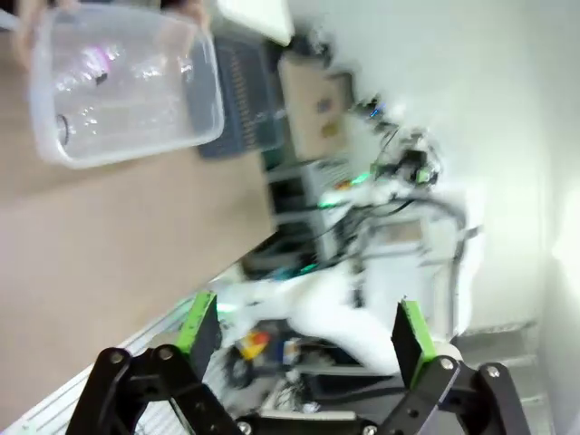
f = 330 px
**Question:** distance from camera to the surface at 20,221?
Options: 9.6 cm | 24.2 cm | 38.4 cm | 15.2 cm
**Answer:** 38.4 cm

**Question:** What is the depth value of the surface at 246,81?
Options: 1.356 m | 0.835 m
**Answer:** 0.835 m

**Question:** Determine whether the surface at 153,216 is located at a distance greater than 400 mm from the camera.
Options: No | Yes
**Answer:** Yes

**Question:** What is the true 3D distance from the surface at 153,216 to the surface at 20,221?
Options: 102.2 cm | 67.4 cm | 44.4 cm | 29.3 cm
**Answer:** 29.3 cm

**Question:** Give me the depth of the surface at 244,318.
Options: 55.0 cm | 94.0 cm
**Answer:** 94.0 cm

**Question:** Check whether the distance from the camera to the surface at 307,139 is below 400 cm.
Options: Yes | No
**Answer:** Yes

